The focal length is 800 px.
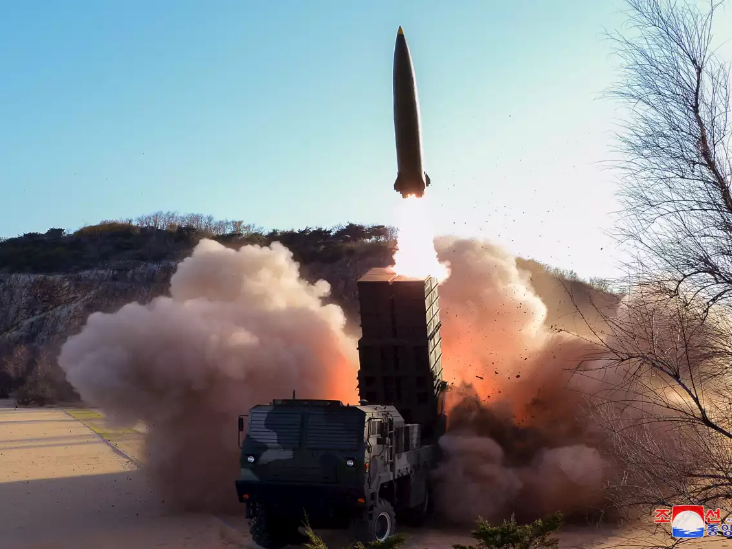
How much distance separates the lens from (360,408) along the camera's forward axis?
12195mm

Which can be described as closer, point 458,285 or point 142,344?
point 142,344

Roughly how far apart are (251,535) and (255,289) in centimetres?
769

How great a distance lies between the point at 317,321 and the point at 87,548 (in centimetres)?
776

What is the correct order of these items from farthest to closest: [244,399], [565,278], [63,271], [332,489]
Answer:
1. [63,271]
2. [565,278]
3. [244,399]
4. [332,489]

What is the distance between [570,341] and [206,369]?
319 inches

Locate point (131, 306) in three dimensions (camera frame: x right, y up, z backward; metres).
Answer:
(-5.16, -0.70, -17.50)

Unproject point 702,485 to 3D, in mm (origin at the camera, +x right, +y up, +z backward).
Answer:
(2690, -1684, -6397)

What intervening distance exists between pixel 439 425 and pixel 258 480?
455cm

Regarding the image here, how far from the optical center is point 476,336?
1973 cm

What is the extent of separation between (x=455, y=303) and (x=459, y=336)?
100cm

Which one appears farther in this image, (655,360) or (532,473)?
(532,473)

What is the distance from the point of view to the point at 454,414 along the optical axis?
53.9 feet

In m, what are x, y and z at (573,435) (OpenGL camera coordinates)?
(4.11, -3.19, -15.88)

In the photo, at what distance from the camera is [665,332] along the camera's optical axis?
22.5 feet

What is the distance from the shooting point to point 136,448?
82.6 ft

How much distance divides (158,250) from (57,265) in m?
8.63

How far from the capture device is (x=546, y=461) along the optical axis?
49.6 ft

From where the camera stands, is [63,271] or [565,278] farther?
[63,271]

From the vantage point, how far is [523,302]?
67.8 feet

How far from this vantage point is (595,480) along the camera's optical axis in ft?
47.2

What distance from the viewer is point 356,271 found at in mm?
57185

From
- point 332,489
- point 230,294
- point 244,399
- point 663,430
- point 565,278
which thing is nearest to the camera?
point 663,430
